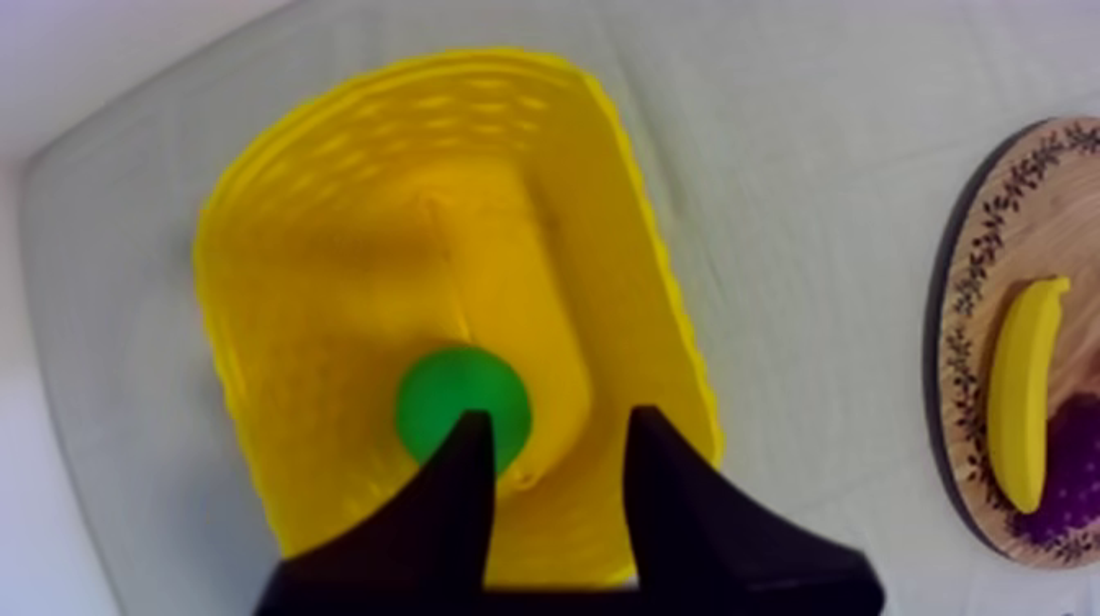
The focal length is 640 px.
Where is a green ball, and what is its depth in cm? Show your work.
Position in the image: (460, 379)
Opposite edges: (399, 397), (531, 417)
Apparent span = sqrt((531 - 399)^2 + (417 - 397)^2) = 134 px
Actual span: about 6.2 cm
Distance = focal length * actual span / apparent span = 640 * 6.2 / 134 = 29.6 cm
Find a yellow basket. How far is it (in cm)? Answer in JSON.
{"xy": [426, 221], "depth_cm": 32.7}
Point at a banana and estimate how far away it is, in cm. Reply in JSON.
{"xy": [1014, 412], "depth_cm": 29.7}
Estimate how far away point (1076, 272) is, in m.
0.32
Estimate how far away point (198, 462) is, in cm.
35.8
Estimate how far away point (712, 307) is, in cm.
34.1
